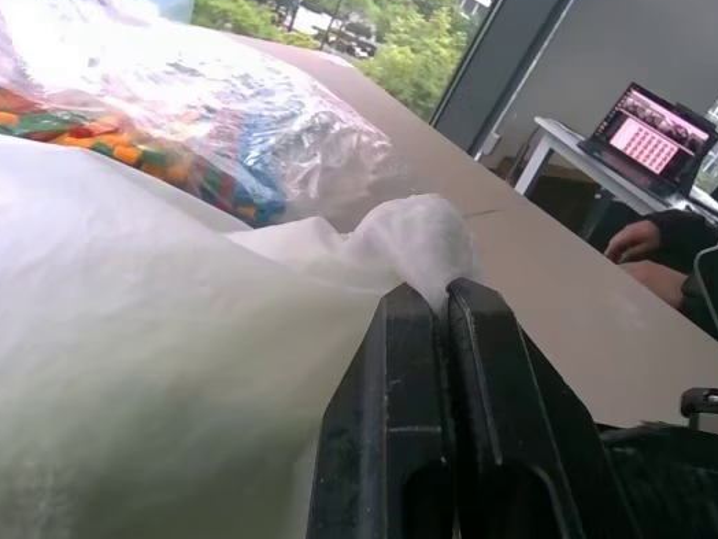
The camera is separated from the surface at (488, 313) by 7.9 centimeters.
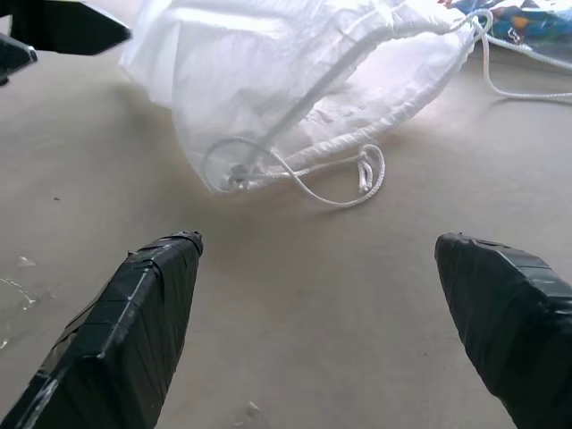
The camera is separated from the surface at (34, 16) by 20.1 centimeters.
